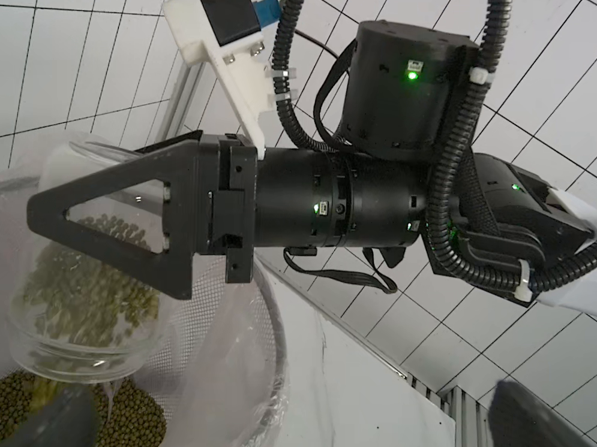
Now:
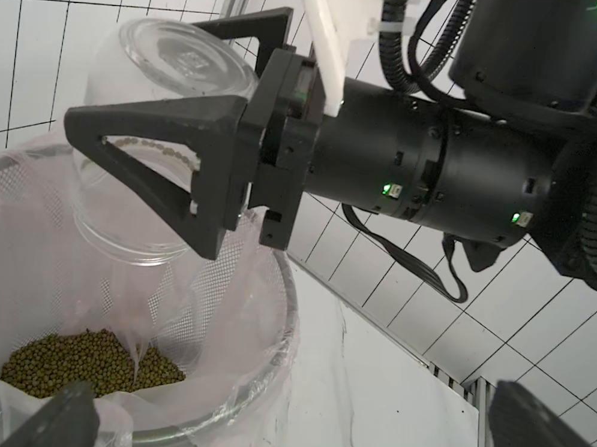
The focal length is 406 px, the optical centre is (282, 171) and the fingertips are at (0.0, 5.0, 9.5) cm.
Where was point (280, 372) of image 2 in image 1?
[271, 432]
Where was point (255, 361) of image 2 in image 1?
[245, 421]
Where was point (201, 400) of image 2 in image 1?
out of view
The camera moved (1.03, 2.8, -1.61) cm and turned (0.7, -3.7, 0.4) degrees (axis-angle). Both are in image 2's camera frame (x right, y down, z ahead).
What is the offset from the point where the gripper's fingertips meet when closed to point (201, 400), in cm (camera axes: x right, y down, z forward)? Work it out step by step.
Same point in image 1: out of view, so can't triangulate
Depth ≈ 21.5 cm
Right of the camera ≈ -4.3 cm
Down from the camera ≈ 11.4 cm
Offset = (right, down, depth) − fingertips = (-4.3, 11.4, 21.5) − (0.0, 5.0, 9.5) = (-4.3, 6.4, 12.0) cm
Between the fingers? no
